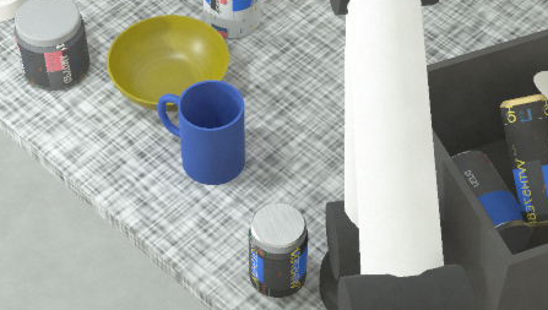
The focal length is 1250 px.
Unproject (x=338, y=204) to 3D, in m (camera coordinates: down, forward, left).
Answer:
(0.050, 1.287, -0.066)

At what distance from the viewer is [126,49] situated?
1.567 metres

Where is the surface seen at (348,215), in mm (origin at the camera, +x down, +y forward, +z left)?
(60, 1268, -75)

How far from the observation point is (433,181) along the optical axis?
3.227 feet

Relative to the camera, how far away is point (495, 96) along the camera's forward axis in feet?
4.729

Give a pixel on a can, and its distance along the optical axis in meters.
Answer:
(537, 161), 1.315 meters

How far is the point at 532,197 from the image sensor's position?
1.322 m

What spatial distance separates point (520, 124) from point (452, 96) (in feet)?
0.370

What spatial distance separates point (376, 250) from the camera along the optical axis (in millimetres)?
946

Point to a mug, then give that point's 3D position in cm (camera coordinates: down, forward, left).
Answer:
(209, 146), at (-1.0, 141.6, 7.4)

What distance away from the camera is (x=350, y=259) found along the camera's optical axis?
4.147ft

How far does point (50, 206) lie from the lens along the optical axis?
260.0 centimetres

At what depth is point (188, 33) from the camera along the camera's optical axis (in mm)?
1584
